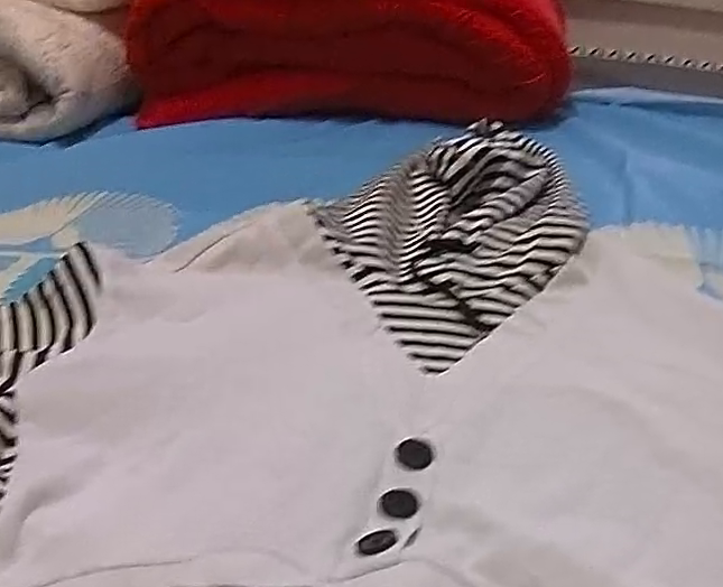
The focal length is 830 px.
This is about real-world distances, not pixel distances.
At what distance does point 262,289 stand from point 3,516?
282mm

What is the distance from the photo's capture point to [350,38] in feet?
3.34

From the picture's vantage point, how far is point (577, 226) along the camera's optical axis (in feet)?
2.13

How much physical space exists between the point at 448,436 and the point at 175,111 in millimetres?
796

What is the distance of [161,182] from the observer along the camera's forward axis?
36.01 inches

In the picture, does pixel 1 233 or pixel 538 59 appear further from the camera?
pixel 538 59

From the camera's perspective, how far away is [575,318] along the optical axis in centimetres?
56.7

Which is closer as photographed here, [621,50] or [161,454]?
[161,454]

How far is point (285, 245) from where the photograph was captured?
2.215ft

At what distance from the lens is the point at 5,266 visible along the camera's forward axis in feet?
2.44

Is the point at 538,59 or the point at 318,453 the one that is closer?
the point at 318,453

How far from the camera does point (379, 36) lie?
1.01m

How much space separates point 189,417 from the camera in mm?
490

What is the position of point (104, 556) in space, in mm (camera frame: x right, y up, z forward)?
(-127, -118, 373)

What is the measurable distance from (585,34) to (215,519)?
1.25 metres

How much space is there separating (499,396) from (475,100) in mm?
623

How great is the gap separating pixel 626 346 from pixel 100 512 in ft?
1.13

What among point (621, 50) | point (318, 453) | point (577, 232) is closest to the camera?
point (318, 453)

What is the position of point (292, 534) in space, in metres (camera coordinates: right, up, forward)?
(-0.036, -0.112, 0.385)

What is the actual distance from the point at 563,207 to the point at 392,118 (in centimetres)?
44.8

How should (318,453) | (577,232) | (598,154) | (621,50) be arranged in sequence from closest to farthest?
1. (318,453)
2. (577,232)
3. (598,154)
4. (621,50)

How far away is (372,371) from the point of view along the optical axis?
1.711 feet

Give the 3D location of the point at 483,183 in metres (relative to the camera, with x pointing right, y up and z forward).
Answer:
(0.111, 0.104, 0.773)
